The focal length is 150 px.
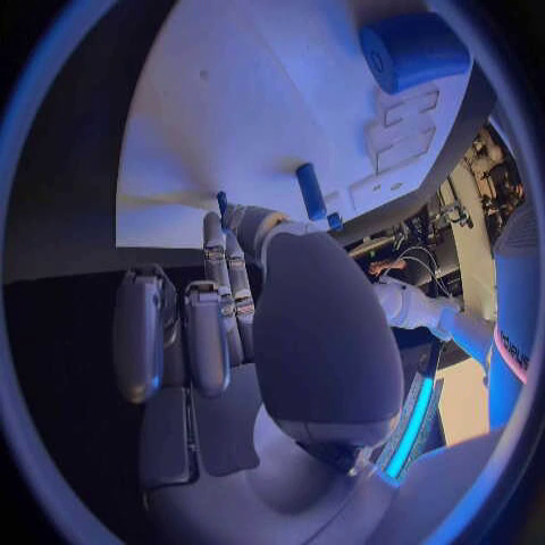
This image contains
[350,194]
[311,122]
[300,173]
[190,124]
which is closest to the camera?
[190,124]

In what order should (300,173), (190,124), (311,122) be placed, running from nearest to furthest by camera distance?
(190,124) < (311,122) < (300,173)

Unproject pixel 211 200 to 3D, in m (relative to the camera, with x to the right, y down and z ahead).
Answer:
(-0.056, -0.057, 0.139)

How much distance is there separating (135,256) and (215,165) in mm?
166

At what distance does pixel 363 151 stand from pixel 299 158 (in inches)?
2.88

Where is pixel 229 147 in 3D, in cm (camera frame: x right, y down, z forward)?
(-2.7, -7.1, 9.2)

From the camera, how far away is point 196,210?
0.146 meters

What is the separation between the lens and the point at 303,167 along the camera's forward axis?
11.5 centimetres

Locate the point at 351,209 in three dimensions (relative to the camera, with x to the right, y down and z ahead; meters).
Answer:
(0.156, -0.094, 0.253)

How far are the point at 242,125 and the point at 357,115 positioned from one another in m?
0.087

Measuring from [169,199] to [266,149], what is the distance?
9.0 cm

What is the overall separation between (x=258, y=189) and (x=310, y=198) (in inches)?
2.36

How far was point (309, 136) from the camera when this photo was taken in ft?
0.326

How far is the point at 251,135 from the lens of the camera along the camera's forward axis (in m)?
0.089

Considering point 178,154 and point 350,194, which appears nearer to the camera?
point 178,154

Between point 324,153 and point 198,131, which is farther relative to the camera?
point 324,153

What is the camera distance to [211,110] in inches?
2.53

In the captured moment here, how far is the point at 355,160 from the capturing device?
0.433 ft

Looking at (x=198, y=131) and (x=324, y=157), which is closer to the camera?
(x=198, y=131)

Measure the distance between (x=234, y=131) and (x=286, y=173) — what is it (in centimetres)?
6.7

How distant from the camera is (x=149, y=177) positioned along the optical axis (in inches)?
3.32

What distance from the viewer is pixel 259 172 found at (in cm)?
12.5

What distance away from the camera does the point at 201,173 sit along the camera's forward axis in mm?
104
